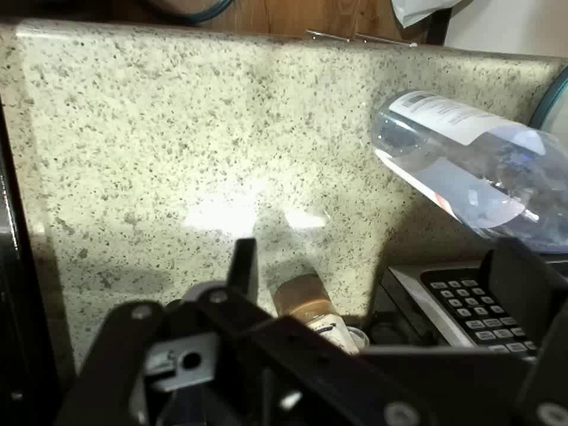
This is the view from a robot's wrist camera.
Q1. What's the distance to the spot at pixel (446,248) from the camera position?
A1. 524 mm

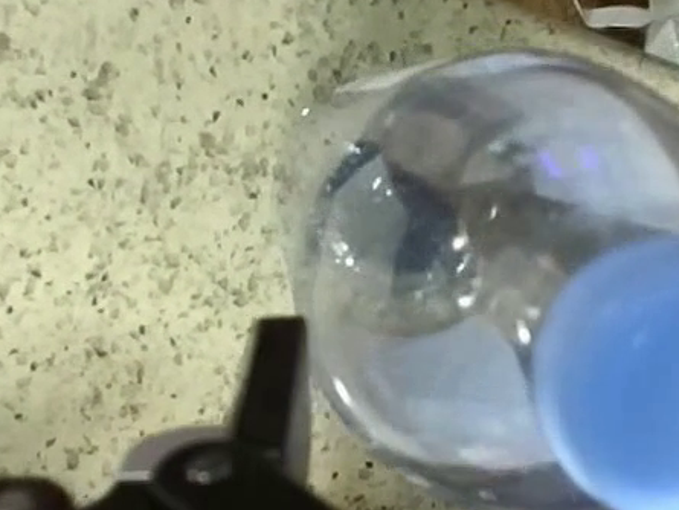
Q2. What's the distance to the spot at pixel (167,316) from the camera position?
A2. 363 mm

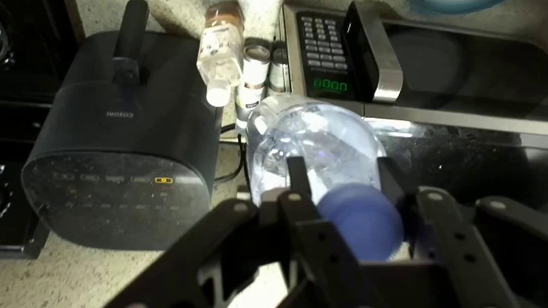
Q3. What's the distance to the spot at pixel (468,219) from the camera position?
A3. 122 mm

